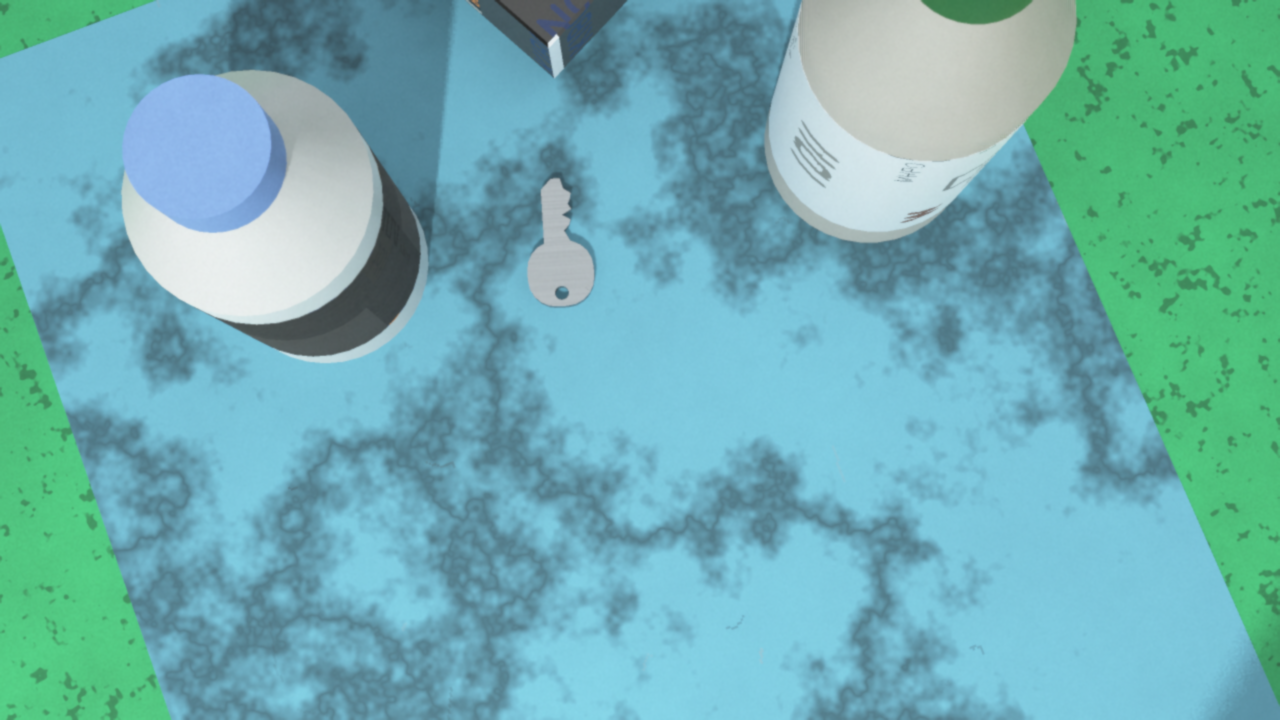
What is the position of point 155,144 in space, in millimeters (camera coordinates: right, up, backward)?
(-98, 43, -289)

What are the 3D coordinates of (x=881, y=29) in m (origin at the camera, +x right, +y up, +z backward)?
(0.050, 0.068, -0.294)

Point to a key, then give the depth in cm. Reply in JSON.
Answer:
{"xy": [559, 255], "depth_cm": 40.8}

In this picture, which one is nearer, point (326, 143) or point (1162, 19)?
point (326, 143)

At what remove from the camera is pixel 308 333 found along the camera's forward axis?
1.167 feet

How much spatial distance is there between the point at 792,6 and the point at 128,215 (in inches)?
7.92

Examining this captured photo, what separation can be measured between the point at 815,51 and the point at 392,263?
0.393 ft

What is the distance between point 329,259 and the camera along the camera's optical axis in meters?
0.320

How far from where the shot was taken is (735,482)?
403 mm

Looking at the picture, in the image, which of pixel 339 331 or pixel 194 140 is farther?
pixel 339 331

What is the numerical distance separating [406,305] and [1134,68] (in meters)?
0.222

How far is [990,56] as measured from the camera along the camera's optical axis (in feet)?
0.954

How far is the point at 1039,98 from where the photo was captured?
30.9 cm

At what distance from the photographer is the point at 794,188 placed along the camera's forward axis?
0.395 m

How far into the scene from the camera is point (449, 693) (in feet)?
1.299

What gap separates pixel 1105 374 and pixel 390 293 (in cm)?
20.1

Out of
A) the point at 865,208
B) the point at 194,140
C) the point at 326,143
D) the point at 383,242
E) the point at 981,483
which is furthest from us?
the point at 981,483

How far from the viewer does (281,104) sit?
1.029 feet
